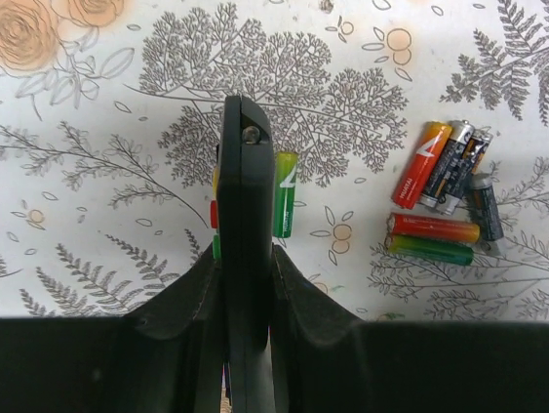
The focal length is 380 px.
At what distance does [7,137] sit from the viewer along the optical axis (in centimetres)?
18.5

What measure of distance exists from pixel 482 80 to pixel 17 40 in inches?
8.71

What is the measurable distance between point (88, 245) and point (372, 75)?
17.0cm

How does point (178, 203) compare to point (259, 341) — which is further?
point (178, 203)

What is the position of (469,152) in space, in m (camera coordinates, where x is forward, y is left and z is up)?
(0.185, -0.092, 0.025)

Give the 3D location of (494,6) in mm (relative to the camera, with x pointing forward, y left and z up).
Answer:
(176, -99, 90)

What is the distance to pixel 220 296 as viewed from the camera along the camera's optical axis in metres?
0.098

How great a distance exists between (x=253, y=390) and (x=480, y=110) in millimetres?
164

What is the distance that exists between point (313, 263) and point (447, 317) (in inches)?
3.24

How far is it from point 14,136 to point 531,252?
0.903ft

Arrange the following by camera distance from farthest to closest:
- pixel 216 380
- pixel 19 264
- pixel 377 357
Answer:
pixel 19 264, pixel 216 380, pixel 377 357

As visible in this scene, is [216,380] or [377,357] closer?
[377,357]

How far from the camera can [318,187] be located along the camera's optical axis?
196mm

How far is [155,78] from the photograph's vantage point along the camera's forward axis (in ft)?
0.589

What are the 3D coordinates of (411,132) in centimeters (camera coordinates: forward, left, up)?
(19.0, -6.6, 3.6)

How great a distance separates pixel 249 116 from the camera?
0.339 feet

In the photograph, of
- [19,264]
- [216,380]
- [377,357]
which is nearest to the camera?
[377,357]

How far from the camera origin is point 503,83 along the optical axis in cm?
18.5

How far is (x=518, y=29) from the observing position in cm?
17.9

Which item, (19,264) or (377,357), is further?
(19,264)

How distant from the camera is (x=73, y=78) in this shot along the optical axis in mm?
179

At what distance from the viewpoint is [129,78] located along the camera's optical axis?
17.9cm

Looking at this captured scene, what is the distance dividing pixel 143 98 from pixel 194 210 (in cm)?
6.1
